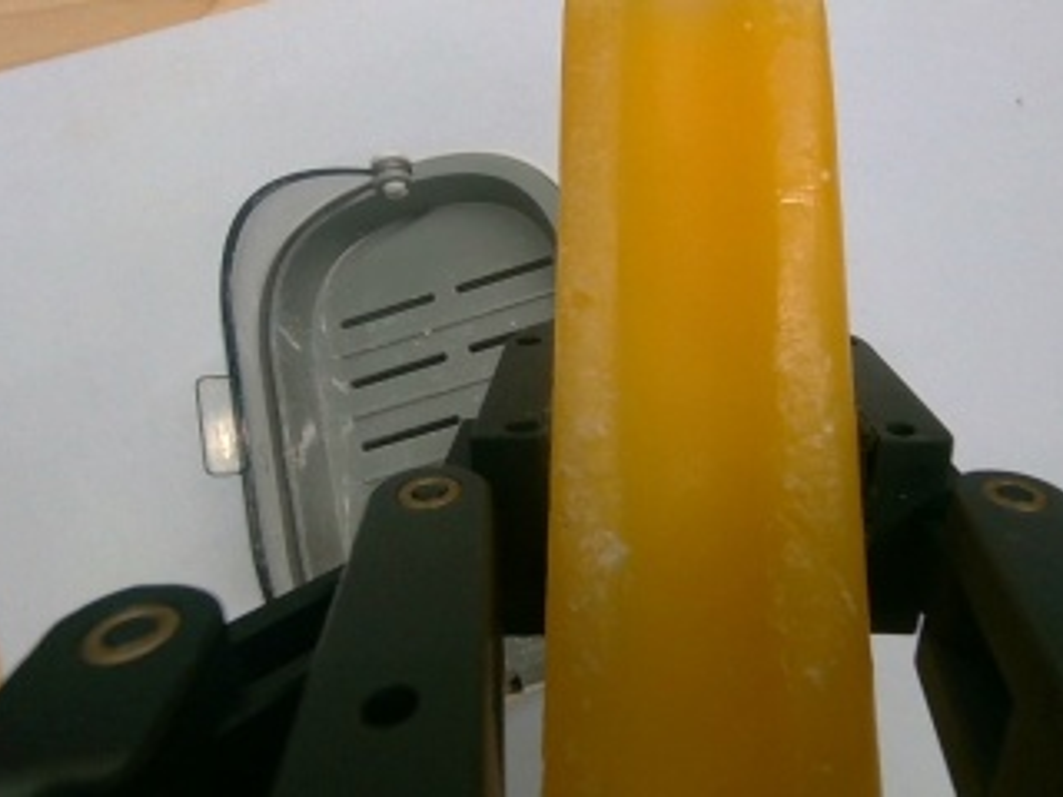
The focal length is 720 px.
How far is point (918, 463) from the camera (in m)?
0.080
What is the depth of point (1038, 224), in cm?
25.3
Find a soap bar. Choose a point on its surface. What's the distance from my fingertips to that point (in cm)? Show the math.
Where the fingertips would meet: pixel (666, 367), depth ≈ 10.8 cm
Soap bar: pixel (709, 675), depth ≈ 6.9 cm
Ahead = object depth - fingertip depth = 6.9 - 10.8 = -3.9 cm
Right of the fingertips ≈ 0.2 cm
Down from the fingertips ≈ 3.1 cm
Distance = √(ahead² + right² + down²) = √((-3.9)² + 0.2² + 3.1²) = 5.0 cm
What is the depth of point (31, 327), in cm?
19.7
